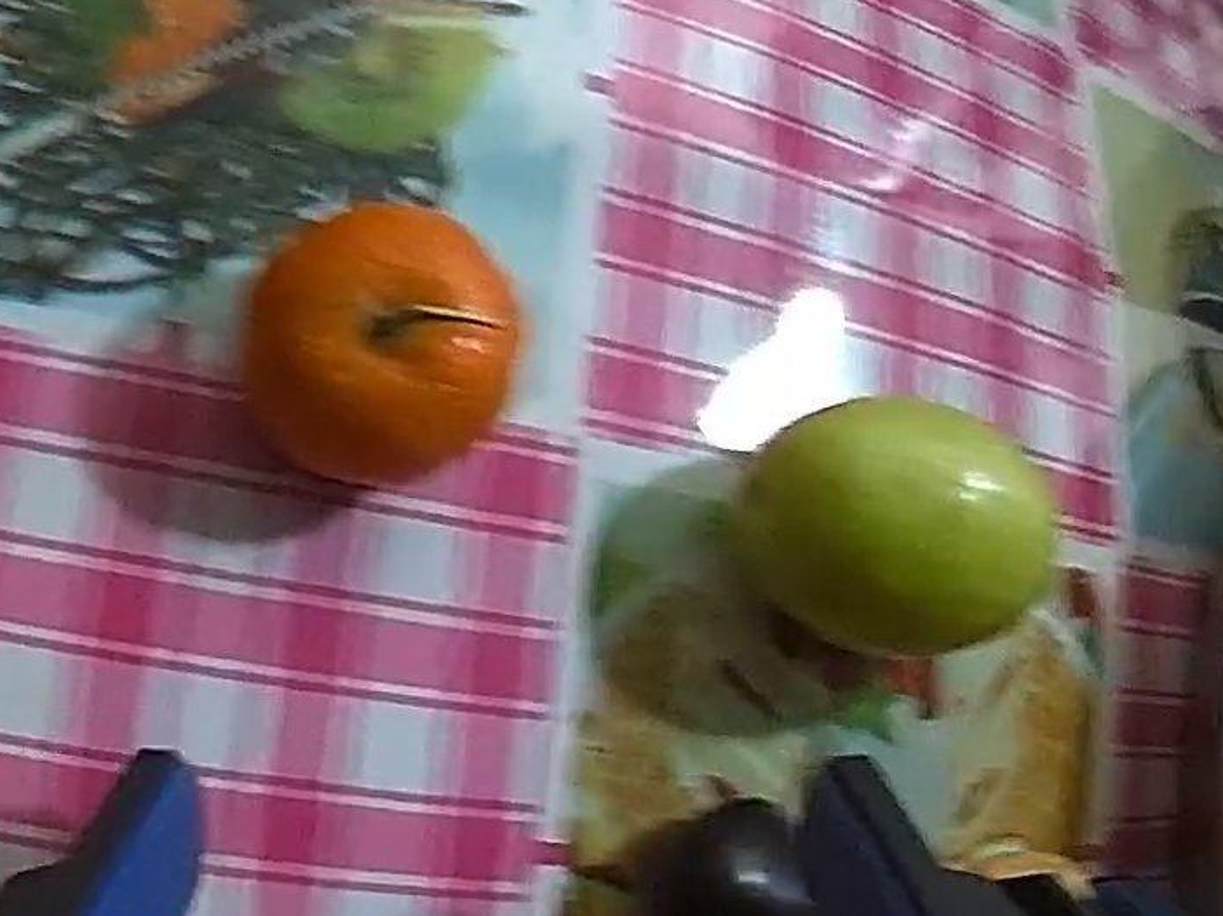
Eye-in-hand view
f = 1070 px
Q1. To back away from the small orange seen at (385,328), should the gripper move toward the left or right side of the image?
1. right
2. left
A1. 1

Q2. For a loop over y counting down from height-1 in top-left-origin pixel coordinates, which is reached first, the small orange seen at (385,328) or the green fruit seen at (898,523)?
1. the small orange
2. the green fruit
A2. 2

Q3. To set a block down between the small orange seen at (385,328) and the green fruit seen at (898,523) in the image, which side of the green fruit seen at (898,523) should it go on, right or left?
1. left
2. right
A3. 1

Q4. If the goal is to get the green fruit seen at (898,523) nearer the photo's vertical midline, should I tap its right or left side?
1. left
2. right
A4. 2

